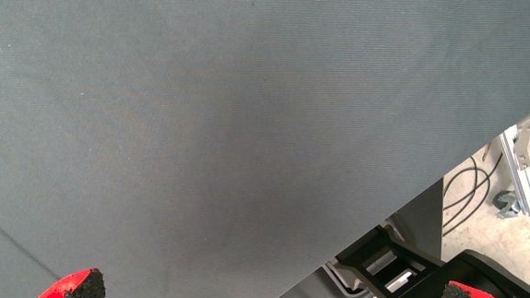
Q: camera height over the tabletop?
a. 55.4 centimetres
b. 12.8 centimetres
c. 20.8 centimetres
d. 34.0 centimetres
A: c.
